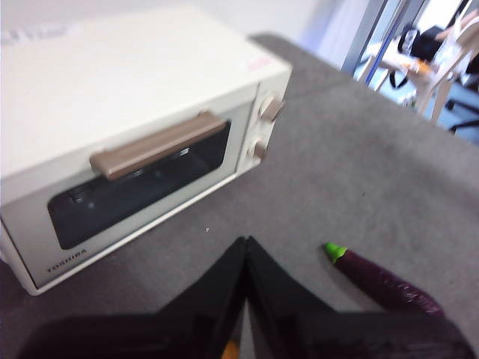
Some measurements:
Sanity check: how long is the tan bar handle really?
~13.5 centimeters
